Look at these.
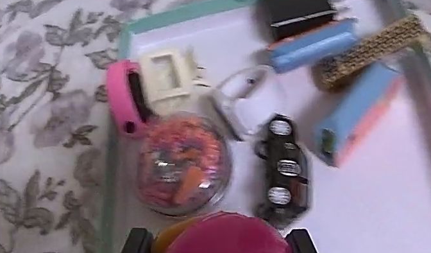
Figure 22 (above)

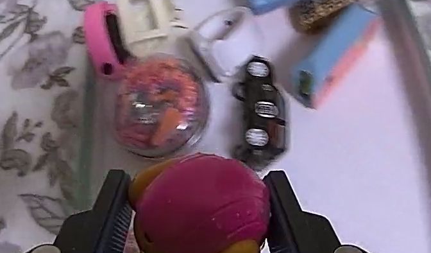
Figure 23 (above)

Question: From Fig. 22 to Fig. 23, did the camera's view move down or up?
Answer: down

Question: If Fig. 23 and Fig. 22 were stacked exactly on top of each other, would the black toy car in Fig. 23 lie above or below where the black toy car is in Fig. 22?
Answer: above

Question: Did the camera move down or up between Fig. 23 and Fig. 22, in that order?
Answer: up

